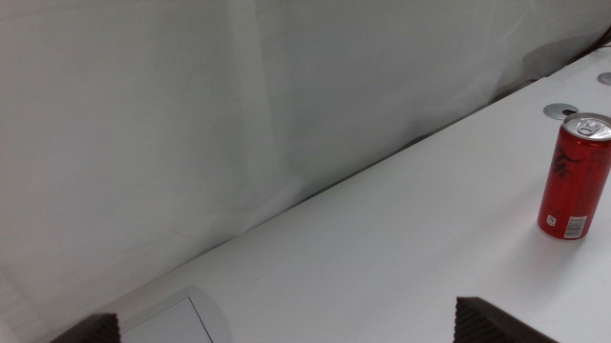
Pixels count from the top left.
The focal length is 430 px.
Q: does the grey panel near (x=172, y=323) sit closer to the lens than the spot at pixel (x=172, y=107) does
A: no
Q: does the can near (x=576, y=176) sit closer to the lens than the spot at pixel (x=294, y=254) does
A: yes
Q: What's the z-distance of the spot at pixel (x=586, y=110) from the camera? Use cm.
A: It's about 60.5 cm away.
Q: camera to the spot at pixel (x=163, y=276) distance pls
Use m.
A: It's about 0.545 m away.
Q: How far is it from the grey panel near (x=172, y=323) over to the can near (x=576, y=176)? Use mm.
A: Roughly 453 mm in a straight line.
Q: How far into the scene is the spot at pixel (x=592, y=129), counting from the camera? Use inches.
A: Looks like 16.1 in.
